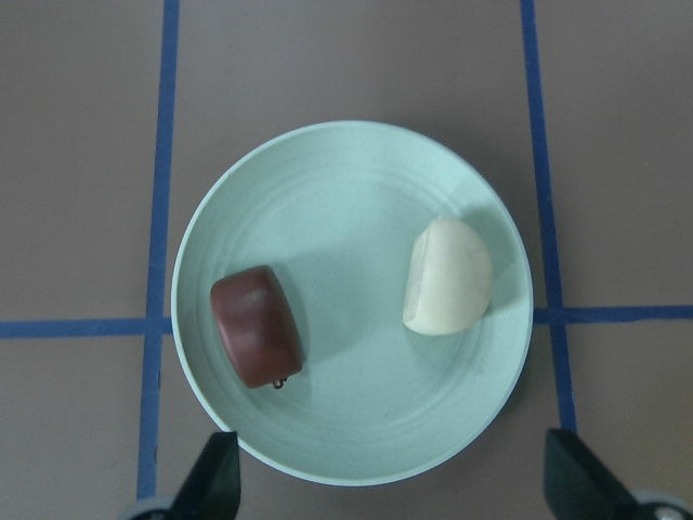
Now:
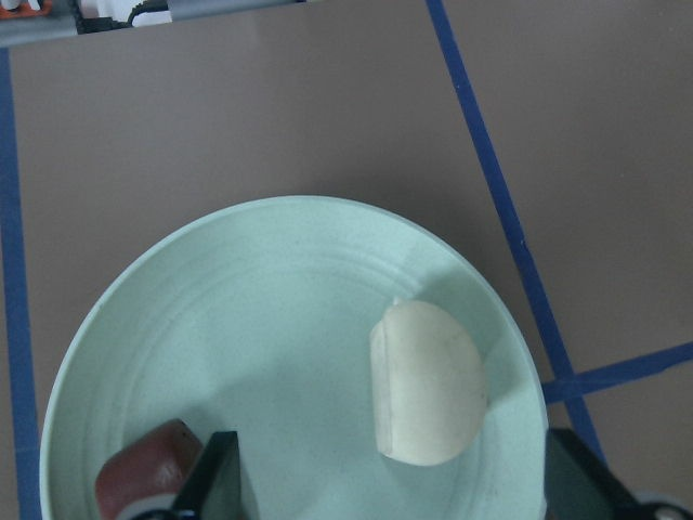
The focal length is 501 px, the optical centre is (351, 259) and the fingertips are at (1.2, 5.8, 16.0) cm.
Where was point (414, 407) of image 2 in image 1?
[437, 290]
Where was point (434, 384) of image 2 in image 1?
[455, 277]
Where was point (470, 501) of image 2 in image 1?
[461, 373]
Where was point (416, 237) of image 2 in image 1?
[465, 174]
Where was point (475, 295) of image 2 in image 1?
[501, 228]
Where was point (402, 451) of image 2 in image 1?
[421, 318]
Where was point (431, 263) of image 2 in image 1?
[472, 197]
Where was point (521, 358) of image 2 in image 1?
[523, 279]
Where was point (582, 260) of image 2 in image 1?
[592, 222]
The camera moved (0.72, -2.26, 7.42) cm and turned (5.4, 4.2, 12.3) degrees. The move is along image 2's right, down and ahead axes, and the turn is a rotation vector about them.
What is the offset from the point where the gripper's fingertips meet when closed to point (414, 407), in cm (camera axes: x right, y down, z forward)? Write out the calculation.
Same point in image 1: (437, 290)
Lens distortion: small
Without the rotation = (437, 290) rotated by (-5.4, -4.2, -12.3) degrees = (410, 322)
Shift in y = 322 - 407 = -85 px
Pixels from centre = 322 - 259 = 63 px
Depth = (focal length × move down - pixels from centre × move ahead) / shift = (501 × (-2.26) - 63 × 7.42) / (-85) = (-1132.26 - 467.46) / (-85) = -1599.72 / (-85) = 18.8 cm
Right of the camera = (x - centre x) × depth / focal length = (414 - 351) × 18.8 / 501 = 2.4 cm
Down from the camera = (y - centre y) × depth / focal length = (407 - 259) × 18.8 / 501 = 5.6 cm
From the fingertips = (right, down, depth) - fingertips = (2.4, 5.6, 18.8) - (1.2, 5.8, 16.0) = (1.2, -0.2, 2.8) cm
Is that point where the fingertips would close? no
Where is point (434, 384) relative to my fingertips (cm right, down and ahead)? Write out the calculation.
Same point in image 1: (455, 277)
Lens distortion: small
Without the rotation = (455, 277) rotated by (-5.4, -4.2, -12.3) degrees = (424, 305)
Shift in y = 305 - 384 = -79 px
Pixels from centre = 305 - 259 = 46 px
Depth = (focal length × move down - pixels from centre × move ahead) / shift = (501 × (-2.26) - 46 × 7.42) / (-79) = (-1132.26 - 341.32) / (-79) = -1473.58 / (-79) = 18.7 cm
Right of the camera = (x - centre x) × depth / focal length = (434 - 351) × 18.7 / 501 = 3.1 cm
Down from the camera = (y - centre y) × depth / focal length = (384 - 259) × 18.7 / 501 = 4.7 cm
From the fingertips = (right, down, depth) - fingertips = (3.1, 4.7, 18.7) - (1.2, 5.8, 16.0) = (1.9, -1.1, 2.7) cm
Is that point where the fingertips would close? no
